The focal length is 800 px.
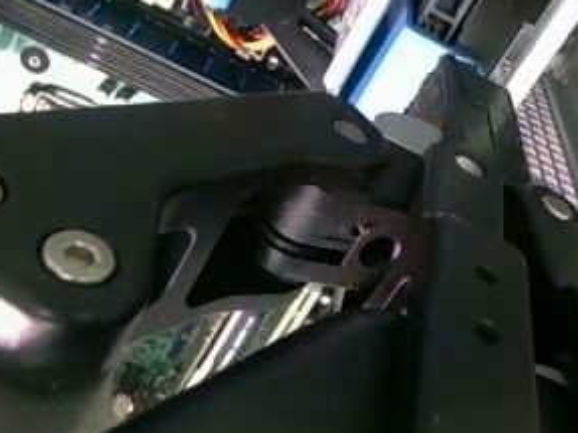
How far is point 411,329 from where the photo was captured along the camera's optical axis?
82mm

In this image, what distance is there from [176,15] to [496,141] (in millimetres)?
214

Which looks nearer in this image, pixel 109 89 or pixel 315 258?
pixel 315 258

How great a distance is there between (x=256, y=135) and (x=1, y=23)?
27.0 cm

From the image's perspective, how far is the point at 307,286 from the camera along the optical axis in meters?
0.116

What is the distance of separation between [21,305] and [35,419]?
11 millimetres

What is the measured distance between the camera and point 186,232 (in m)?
0.098

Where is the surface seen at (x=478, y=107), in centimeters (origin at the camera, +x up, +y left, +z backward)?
(1.9, -3.4, -13.8)

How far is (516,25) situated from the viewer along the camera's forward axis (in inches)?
6.93

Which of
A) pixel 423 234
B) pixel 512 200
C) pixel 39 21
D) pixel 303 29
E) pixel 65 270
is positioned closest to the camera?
pixel 65 270

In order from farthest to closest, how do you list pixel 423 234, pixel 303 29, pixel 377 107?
1. pixel 303 29
2. pixel 377 107
3. pixel 423 234

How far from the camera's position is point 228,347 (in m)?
0.333

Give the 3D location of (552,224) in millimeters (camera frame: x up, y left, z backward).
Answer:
(-1, -40, -117)

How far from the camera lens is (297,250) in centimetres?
11.2

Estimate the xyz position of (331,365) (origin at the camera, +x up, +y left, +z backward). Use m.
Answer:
(-0.014, -0.004, -0.079)

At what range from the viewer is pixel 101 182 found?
84 mm

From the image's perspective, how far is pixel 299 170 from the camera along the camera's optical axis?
103 mm

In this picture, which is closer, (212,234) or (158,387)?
(212,234)

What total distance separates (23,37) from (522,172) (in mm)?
275

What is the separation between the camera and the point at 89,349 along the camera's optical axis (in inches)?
2.84

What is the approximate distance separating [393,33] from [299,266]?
8.9 centimetres

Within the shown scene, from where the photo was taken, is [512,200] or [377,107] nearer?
[512,200]

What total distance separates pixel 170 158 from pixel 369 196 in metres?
0.032
